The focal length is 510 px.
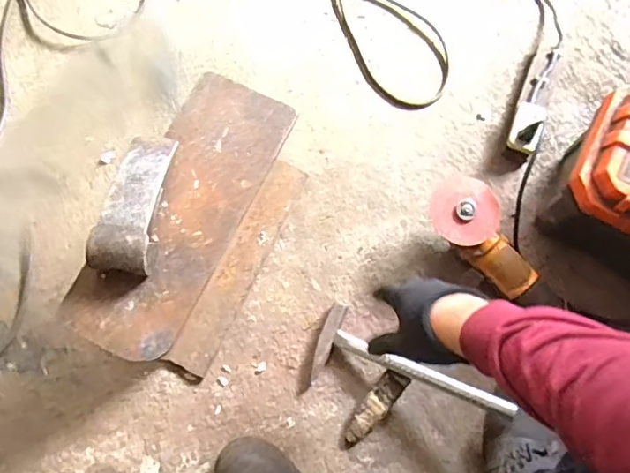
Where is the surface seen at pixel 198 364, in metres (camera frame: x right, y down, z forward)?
(-0.172, 0.188, 0.753)

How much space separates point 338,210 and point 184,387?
1.167ft

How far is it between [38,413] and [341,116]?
0.652 m

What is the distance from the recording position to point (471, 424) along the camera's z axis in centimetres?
73.7

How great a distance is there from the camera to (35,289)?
30.82 inches

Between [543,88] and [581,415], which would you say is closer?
[581,415]

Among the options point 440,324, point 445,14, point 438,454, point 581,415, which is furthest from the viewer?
point 445,14

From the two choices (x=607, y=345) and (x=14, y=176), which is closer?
(x=607, y=345)

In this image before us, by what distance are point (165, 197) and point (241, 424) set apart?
0.369 meters

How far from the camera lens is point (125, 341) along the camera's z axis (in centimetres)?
51.2

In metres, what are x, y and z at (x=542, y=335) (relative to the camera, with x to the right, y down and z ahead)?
(0.172, 0.075, 0.386)

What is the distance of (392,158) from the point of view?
845 mm

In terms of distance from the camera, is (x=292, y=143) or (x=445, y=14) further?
(x=445, y=14)

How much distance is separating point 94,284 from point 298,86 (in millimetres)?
497

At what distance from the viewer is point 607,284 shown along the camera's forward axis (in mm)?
801

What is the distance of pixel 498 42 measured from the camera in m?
0.924

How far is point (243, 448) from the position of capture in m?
0.678

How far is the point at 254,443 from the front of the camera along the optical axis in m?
0.690

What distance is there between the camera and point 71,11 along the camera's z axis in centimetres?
91.5

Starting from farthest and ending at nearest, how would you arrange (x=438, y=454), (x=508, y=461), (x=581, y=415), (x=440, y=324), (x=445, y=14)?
(x=445, y=14)
(x=438, y=454)
(x=508, y=461)
(x=440, y=324)
(x=581, y=415)

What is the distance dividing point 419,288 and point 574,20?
71.2cm

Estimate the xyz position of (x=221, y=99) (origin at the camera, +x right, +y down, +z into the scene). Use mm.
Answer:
(-108, -157, 585)

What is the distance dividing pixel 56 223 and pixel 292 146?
15.65 inches
